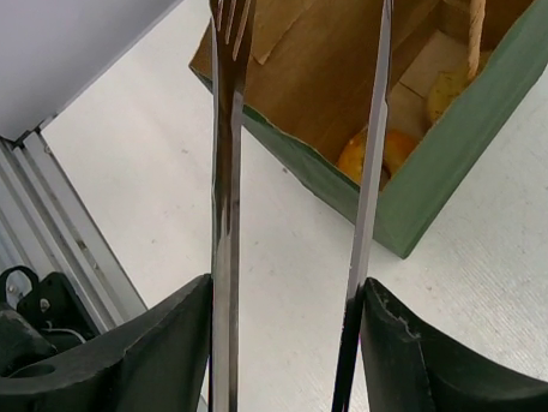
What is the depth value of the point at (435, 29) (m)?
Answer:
0.459 m.
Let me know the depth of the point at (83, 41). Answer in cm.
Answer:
Approximately 59.6 cm.
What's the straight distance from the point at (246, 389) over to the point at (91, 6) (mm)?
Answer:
Around 462 mm, point to point.
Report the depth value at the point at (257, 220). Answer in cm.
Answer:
Approximately 49.1 cm.
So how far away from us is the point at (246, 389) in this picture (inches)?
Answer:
Depth: 18.0 in.
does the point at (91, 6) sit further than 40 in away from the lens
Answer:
No
